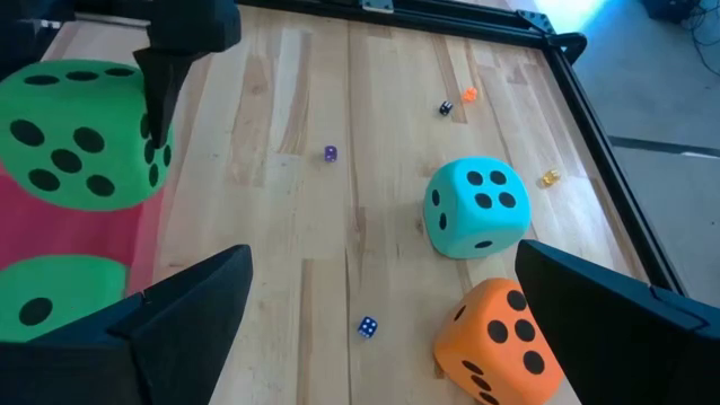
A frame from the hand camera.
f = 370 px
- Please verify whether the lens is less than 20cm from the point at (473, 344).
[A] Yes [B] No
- [B]
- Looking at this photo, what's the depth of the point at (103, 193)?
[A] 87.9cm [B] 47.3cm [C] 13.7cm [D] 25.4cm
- [D]
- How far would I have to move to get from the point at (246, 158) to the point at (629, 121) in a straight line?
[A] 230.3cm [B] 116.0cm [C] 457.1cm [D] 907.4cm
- [A]
